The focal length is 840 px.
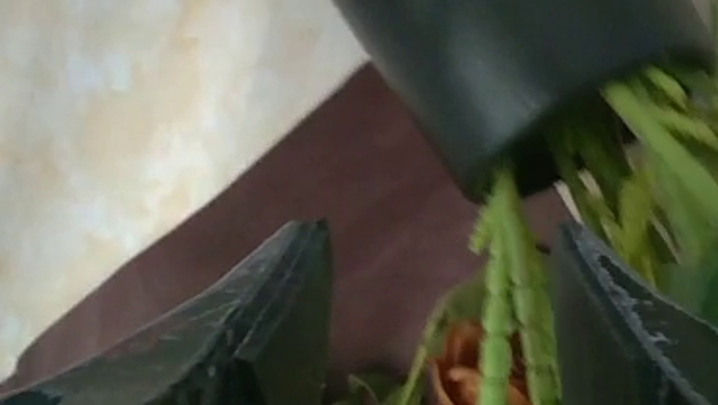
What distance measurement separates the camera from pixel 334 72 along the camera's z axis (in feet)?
0.99

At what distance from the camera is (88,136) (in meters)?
0.38

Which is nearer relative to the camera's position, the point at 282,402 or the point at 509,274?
the point at 282,402

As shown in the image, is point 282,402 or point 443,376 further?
point 443,376

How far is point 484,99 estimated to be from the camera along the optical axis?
186mm

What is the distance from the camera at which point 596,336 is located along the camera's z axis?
10.5 centimetres

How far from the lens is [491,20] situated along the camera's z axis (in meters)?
0.18

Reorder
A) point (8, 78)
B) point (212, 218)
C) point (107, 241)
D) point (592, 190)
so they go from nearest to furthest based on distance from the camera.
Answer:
point (592, 190)
point (212, 218)
point (107, 241)
point (8, 78)

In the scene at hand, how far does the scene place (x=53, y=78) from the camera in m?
0.40

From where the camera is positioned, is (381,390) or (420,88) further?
(381,390)

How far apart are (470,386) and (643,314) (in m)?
0.14

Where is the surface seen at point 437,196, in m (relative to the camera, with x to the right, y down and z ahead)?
(0.026, -0.002, 0.272)

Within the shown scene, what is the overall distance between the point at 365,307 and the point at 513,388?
0.298 feet

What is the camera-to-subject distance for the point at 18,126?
41.3 cm

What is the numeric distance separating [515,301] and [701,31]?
77 millimetres

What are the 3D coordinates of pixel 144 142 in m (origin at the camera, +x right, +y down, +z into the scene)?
(-0.087, -0.026, 0.360)

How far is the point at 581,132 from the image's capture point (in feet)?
0.65

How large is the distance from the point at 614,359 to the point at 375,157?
199 millimetres

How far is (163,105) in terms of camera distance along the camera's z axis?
1.164 ft

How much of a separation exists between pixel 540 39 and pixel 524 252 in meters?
0.05

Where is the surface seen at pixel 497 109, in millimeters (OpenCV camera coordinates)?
(31, -21, 184)

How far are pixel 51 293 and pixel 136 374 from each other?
324 mm

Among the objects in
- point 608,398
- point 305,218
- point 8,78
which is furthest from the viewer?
point 8,78
